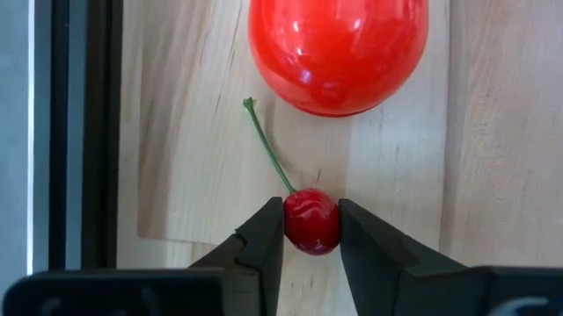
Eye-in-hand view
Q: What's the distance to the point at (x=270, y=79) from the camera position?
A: About 0.085 metres.
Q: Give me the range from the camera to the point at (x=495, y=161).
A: About 0.111 metres.
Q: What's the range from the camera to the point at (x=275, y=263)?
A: About 0.080 metres.
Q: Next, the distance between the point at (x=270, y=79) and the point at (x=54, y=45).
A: About 0.083 metres.
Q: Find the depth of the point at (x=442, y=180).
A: About 0.113 metres.
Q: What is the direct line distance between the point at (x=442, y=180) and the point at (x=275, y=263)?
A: About 0.076 metres.
